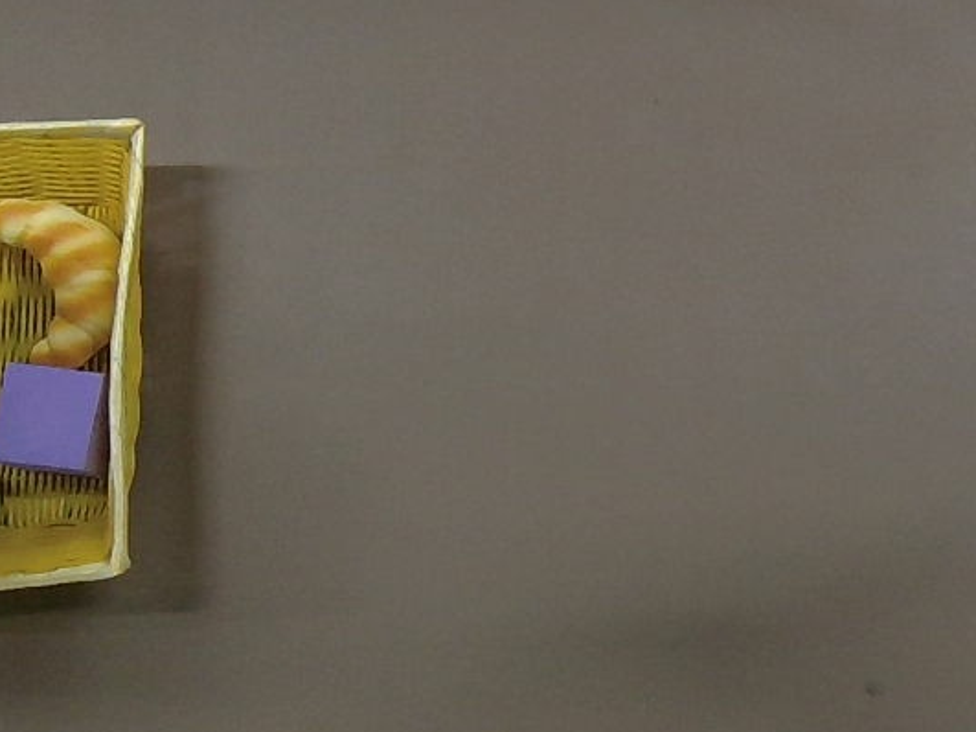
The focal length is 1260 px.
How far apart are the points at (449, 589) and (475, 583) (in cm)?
1.8
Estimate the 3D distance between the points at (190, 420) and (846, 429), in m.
0.453
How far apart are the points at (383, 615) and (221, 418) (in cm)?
17.6
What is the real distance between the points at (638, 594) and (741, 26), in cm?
41.1
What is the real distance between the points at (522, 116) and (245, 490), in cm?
32.3
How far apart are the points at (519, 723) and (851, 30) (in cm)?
54.1
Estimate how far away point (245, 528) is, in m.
0.858
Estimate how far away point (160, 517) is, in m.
0.855
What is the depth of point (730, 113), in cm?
90.1
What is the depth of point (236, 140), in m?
0.896
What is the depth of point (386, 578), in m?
0.855
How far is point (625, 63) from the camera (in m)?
0.907
